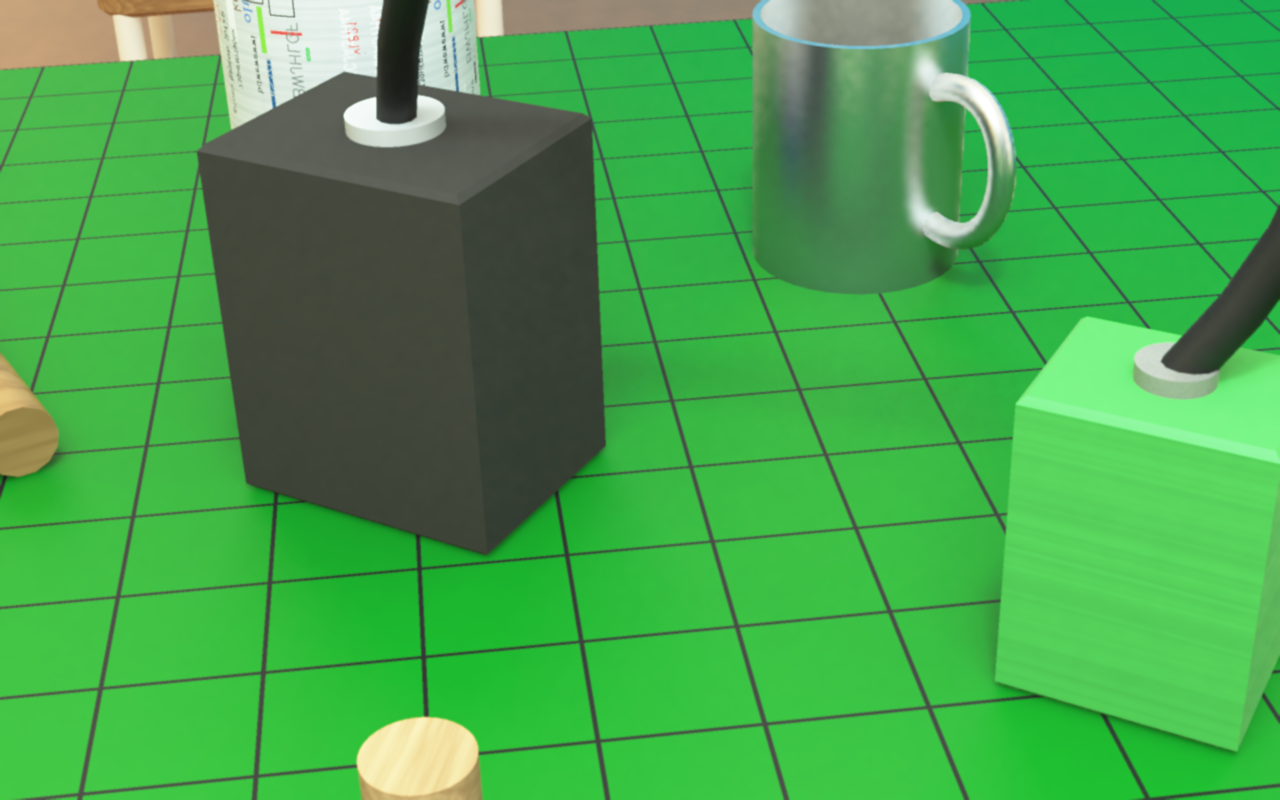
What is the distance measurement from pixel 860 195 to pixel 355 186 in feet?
0.777

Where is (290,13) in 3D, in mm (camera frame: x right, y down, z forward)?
(-113, -125, 632)

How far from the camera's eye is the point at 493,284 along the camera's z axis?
22.04 inches

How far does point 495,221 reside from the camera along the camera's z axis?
553 millimetres

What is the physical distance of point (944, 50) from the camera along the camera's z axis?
70.7 cm

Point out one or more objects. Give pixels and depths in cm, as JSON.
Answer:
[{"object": "mug", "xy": [868, 143], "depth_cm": 71.3}]

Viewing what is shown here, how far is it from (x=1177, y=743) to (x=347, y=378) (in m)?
0.259

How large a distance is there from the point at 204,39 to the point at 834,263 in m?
2.754

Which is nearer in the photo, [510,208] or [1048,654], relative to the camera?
[1048,654]

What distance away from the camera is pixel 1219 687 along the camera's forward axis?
0.495 metres

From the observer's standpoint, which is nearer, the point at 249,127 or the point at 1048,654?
the point at 1048,654

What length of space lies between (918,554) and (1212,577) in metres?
0.120

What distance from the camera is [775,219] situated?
74.6 cm

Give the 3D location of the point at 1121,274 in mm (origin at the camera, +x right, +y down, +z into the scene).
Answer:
(185, -48, 751)

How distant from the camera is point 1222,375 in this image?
1.619 ft

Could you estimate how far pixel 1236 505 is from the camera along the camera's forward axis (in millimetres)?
470

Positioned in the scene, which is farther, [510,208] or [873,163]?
[873,163]

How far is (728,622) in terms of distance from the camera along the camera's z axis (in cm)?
56.0
